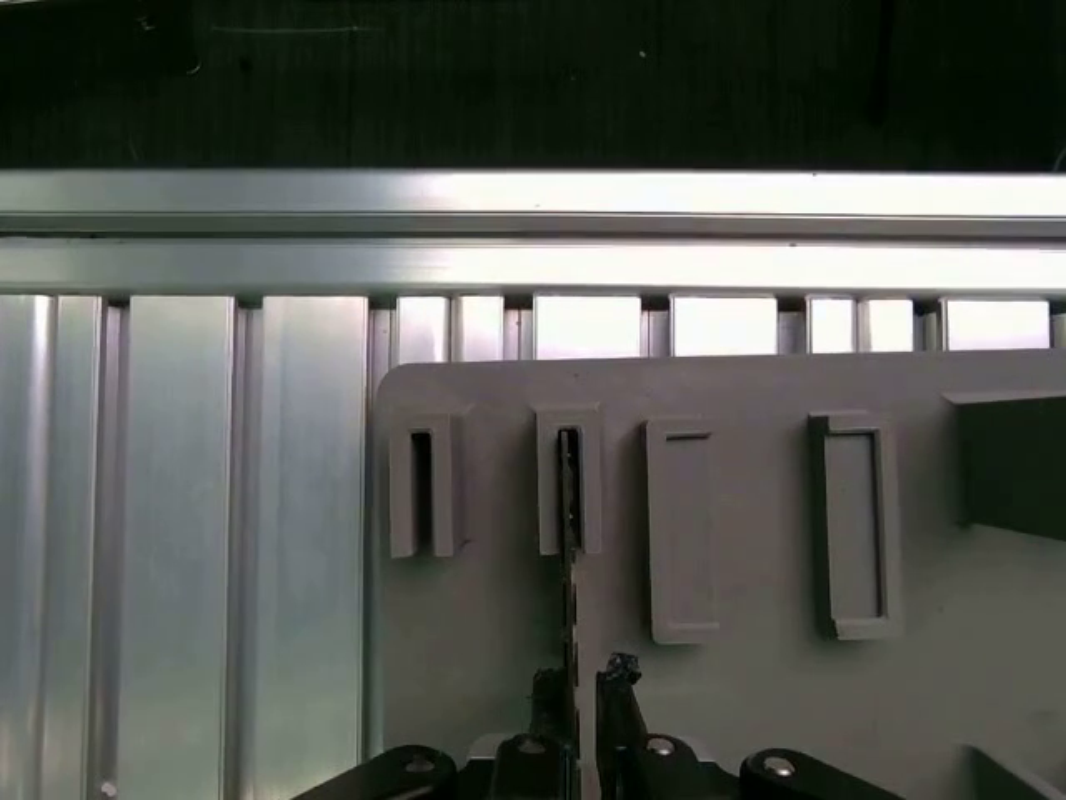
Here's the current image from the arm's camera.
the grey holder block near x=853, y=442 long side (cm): 5.9
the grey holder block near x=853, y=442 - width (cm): 2.0
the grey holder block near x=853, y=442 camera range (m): 0.174
